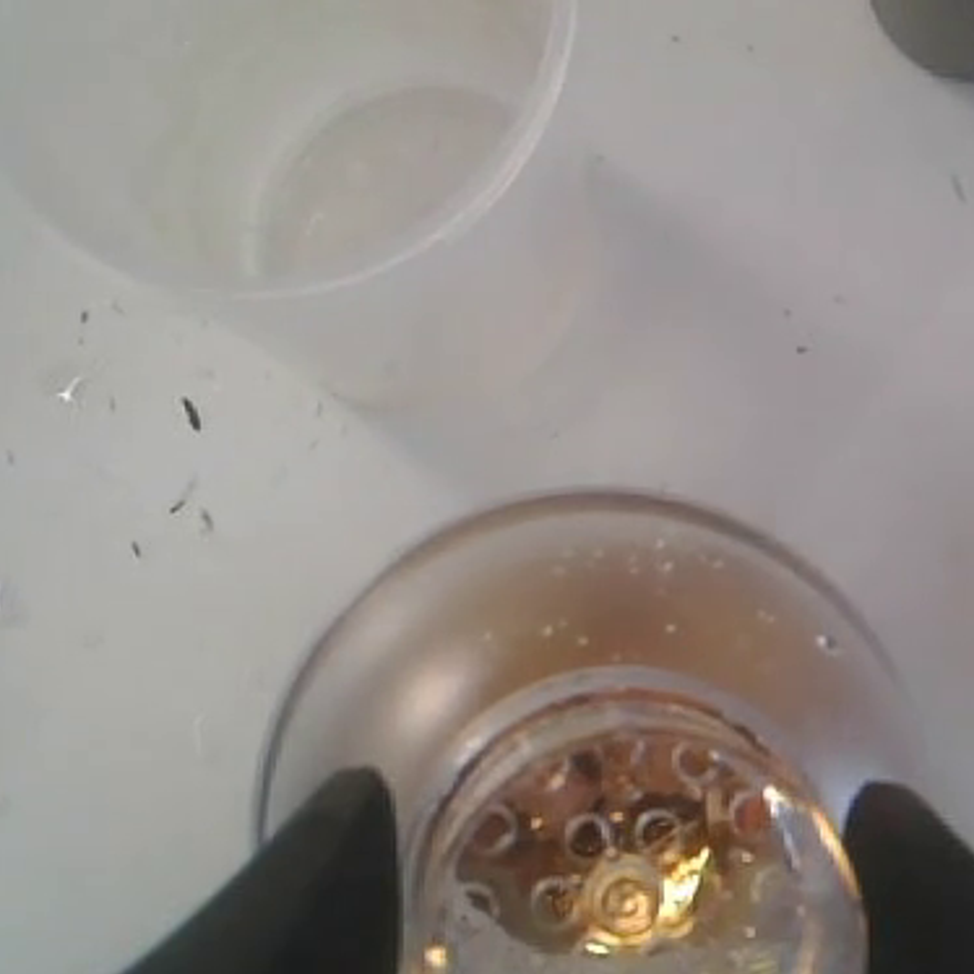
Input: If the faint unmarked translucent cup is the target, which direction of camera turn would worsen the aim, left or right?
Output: right
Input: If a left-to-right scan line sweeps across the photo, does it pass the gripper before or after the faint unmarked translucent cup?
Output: after
